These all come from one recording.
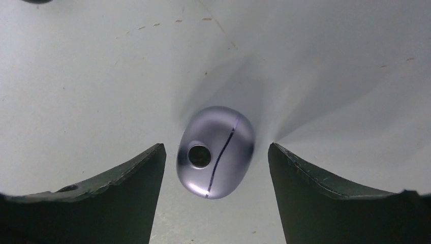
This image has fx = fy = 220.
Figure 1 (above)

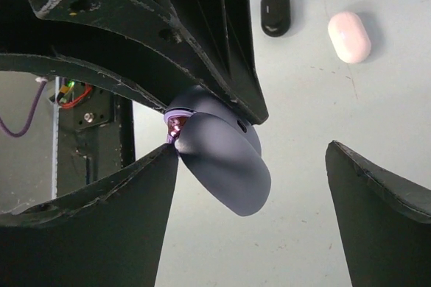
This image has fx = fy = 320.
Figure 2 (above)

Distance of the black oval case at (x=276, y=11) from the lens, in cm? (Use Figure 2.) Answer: 40.5 cm
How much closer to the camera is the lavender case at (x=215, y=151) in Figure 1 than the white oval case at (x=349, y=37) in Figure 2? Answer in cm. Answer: 23.0 cm
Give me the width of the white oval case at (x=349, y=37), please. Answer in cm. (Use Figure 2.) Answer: 4.0 cm
